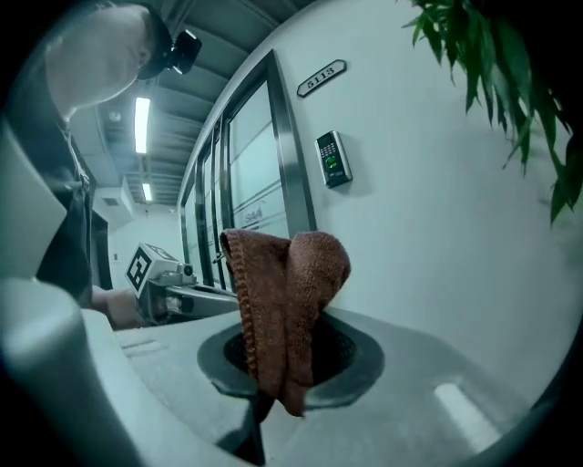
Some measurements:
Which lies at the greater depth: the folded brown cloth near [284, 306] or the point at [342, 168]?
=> point at [342, 168]
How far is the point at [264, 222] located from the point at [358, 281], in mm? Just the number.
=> 594
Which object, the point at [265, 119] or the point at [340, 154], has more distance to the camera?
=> point at [265, 119]
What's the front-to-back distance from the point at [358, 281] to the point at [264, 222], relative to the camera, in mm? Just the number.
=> 406
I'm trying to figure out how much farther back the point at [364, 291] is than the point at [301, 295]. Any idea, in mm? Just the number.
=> 315
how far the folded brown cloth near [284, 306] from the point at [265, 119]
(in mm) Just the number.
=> 1087
